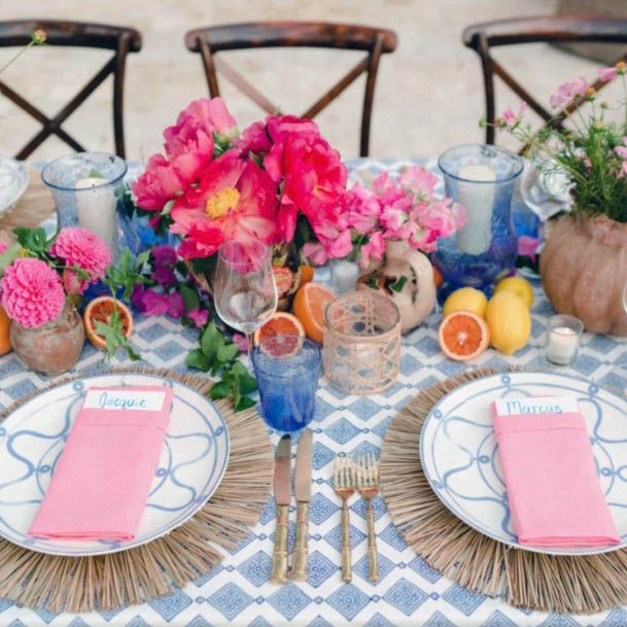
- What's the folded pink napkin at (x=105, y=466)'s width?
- 0.11 m
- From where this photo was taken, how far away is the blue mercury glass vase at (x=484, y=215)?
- 1.74 m
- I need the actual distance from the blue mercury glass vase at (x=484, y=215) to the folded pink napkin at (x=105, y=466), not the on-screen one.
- 0.62 m
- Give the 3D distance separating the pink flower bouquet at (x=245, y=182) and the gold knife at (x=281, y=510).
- 0.40 m
